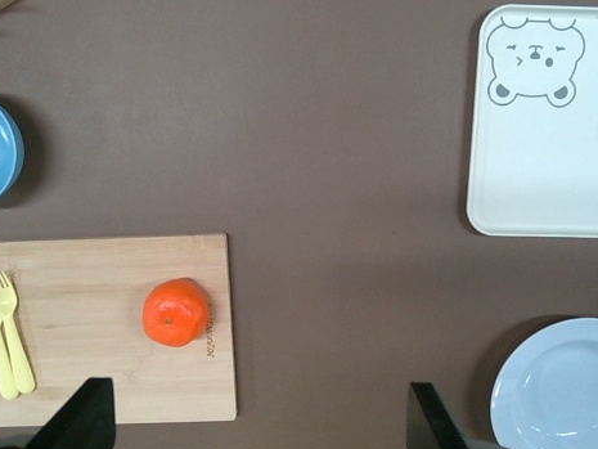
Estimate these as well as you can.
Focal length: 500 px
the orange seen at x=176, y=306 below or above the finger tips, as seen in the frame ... above
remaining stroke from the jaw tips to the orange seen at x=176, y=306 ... 38.0 cm
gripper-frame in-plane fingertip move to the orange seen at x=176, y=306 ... left: 11.9 cm, then down: 6.5 cm
